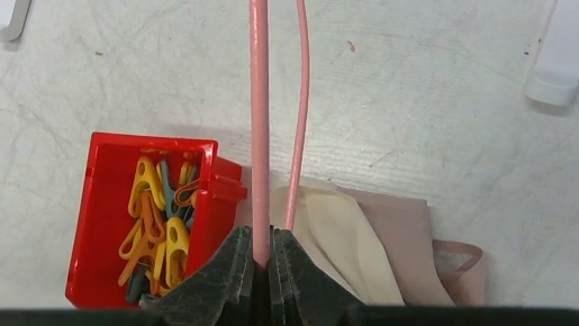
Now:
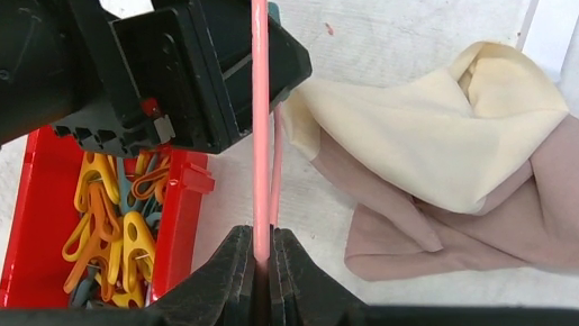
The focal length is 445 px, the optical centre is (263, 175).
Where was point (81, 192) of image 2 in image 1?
[134, 200]
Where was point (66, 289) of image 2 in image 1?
[120, 283]
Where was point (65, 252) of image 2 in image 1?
[121, 251]
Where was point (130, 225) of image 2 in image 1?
[172, 229]
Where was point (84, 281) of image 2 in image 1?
[137, 277]
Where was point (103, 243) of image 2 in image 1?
[151, 244]
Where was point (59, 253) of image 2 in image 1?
[116, 252]
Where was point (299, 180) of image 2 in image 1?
[323, 188]
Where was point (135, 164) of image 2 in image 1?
[179, 176]
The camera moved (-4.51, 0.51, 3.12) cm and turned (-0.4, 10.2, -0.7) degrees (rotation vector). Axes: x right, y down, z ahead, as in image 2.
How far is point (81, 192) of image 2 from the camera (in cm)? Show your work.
Match in image 1: (134, 200)
Lens distortion: small
Corrected for the turn = (134, 200) rotated by (0.4, -10.2, 0.7) degrees = (42, 196)
Parallax in x = 42 - 81 = -39 px
Pixels from centre = 42 - 263 = -221 px
Depth = (focal length · move right - pixels from centre · move ahead) / parallax = (445 · (-4.51) - (-221) · 3.12) / (-39) = (-2006.95 - (-689.52)) / (-39) = -1317.43 / (-39) = 33.8 cm
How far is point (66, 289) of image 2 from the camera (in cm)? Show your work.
Match in image 1: (120, 283)
Lens distortion: small
Corrected for the turn = (120, 283) rotated by (0.4, -10.2, 0.7) degrees = (25, 286)
Parallax in x = 25 - 66 = -41 px
Pixels from centre = 25 - 263 = -238 px
Depth = (focal length · move right - pixels from centre · move ahead) / parallax = (445 · (-4.51) - (-238) · 3.12) / (-41) = (-2006.95 - (-742.56)) / (-41) = -1264.39 / (-41) = 30.8 cm
